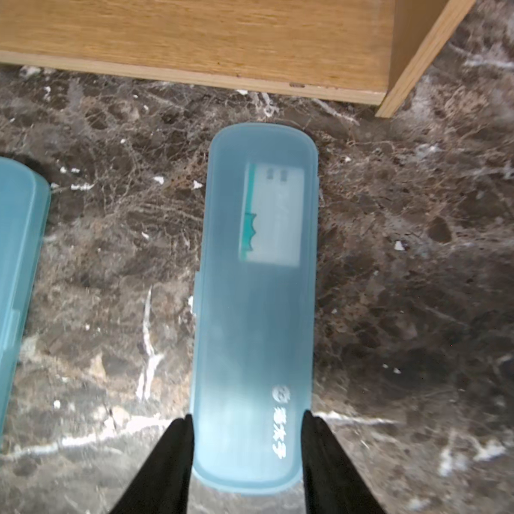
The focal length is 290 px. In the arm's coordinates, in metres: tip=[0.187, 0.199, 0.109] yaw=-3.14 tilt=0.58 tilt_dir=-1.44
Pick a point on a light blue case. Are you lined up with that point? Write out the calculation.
Light blue case: pixel (254, 286)
Going straight down, the gripper lands at: (256, 364)
Gap right in the picture ≈ -0.001 m
Gap up in the picture ≈ 0.046 m
Picture right, in the arm's axes = (cos(yaw), sin(yaw)) = (cos(-3.14), sin(-3.14)) = (-1.000, -0.002)
Picture up, in the arm's axes = (-sin(yaw), cos(yaw)) = (0.002, -1.000)
Move = gap right × picture right + gap up × picture up = -0.001 × (-1.000, -0.002) + 0.046 × (0.002, -1.000) = (0.001, -0.046) m
Goal = tip + move = (0.187, 0.199) + (0.001, -0.046) = (0.188, 0.153) m
Distance to move = √(0.001² + (-0.046)²) = 0.046 m
Lined up (within 0.02 m)? 0.046 ≥ 0.02, so no
